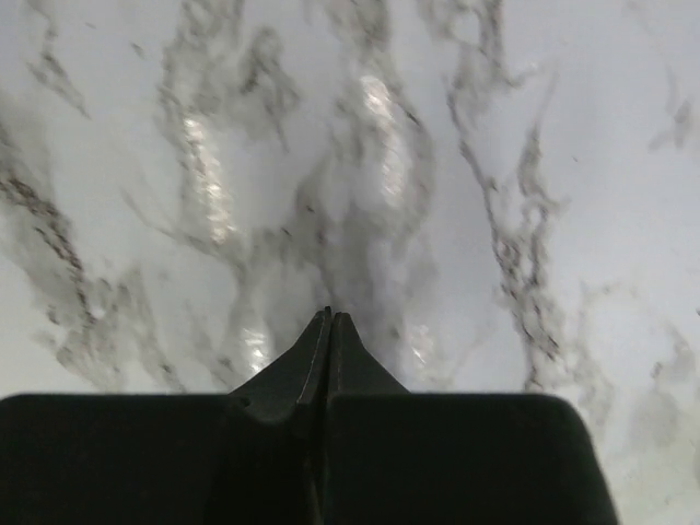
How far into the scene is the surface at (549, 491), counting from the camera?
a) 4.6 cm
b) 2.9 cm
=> b)
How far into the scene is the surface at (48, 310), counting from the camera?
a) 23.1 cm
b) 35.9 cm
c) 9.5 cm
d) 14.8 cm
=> d)
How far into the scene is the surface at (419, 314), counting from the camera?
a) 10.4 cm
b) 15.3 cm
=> b)
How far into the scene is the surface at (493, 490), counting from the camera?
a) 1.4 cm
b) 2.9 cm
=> b)
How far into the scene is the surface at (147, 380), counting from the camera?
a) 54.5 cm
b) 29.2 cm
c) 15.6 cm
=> c)
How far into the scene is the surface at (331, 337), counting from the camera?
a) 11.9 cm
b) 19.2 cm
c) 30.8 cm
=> a)
